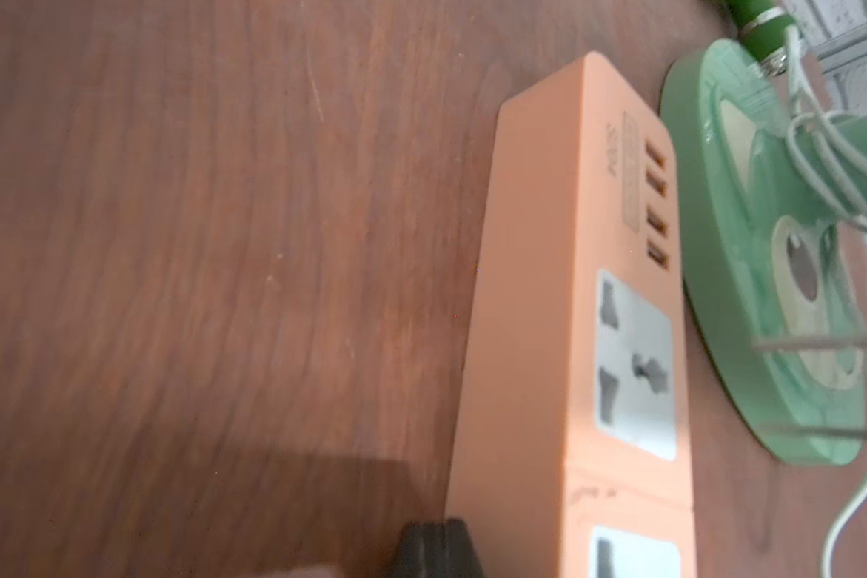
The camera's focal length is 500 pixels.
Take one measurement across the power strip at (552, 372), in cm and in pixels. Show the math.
Actual span: about 4.9 cm
Edge pixels: (463, 377), (684, 366)
Span in pixels = sqrt((684 - 463)^2 + (377 - 366)^2) = 221 px
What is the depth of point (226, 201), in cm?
8.6
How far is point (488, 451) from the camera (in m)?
0.097
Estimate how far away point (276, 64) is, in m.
0.098
